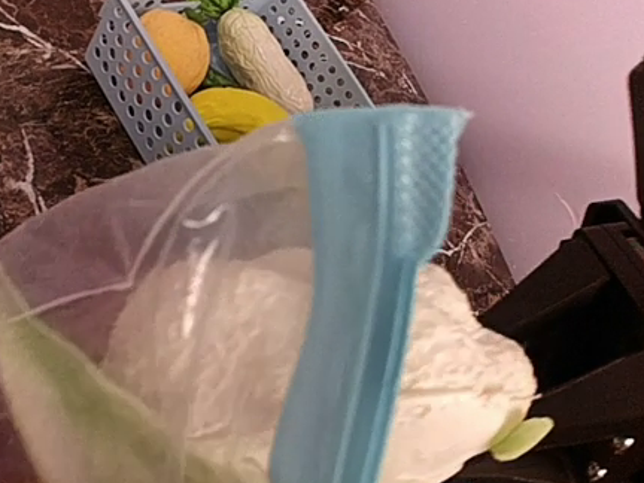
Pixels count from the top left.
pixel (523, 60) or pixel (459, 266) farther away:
Pixel (523, 60)
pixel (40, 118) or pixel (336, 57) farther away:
Pixel (336, 57)
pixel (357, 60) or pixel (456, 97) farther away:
Pixel (456, 97)
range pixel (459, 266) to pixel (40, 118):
50.9 centimeters
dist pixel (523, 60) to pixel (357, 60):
28.5 centimeters
